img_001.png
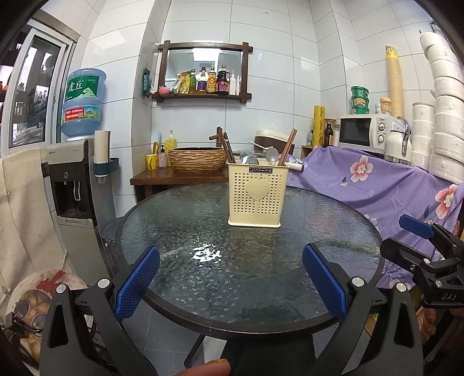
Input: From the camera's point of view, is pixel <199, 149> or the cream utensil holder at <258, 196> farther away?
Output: Pixel <199, 149>
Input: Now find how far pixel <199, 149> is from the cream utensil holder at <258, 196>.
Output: Roughly 94.5cm
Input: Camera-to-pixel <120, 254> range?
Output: Roughly 29.3cm
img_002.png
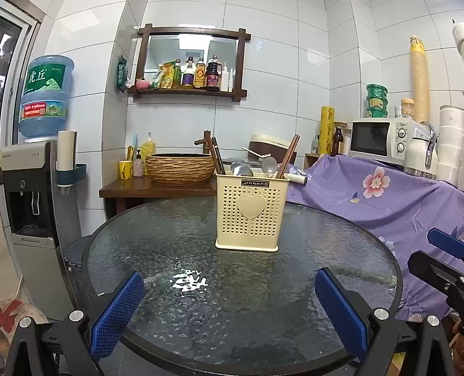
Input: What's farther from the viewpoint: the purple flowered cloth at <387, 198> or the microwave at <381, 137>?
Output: The microwave
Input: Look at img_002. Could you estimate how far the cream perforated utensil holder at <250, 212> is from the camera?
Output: Roughly 41.8cm
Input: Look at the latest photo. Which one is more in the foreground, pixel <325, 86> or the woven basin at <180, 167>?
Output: The woven basin at <180, 167>
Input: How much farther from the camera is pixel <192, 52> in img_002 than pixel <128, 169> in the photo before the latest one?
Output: 30.8cm
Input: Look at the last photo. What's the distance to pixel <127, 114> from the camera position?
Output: Roughly 124.8cm
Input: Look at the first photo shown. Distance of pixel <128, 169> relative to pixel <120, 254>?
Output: Roughly 81.4cm
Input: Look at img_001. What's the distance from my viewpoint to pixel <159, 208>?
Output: Roughly 53.7cm
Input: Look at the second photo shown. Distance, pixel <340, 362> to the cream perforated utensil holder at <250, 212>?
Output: Roughly 31.3cm
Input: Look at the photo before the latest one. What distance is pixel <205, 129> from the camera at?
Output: Roughly 133.2cm
